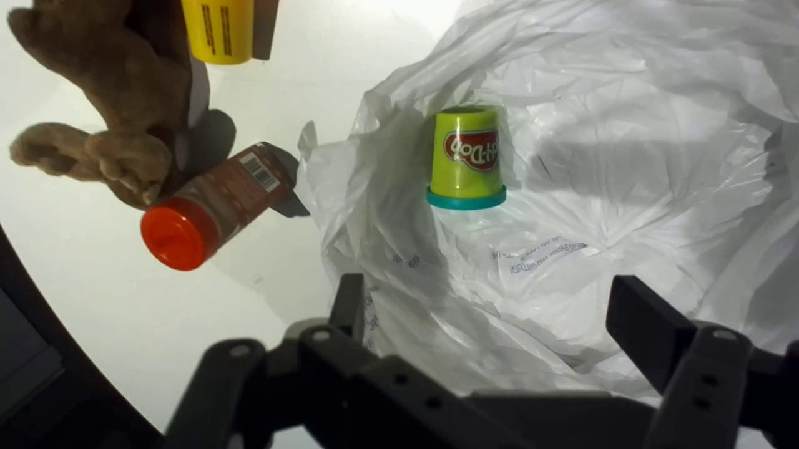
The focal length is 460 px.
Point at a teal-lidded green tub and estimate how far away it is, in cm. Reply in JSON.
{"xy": [465, 156], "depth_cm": 26.7}
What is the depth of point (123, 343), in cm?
51.6
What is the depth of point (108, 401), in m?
1.93
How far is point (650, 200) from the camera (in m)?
0.29
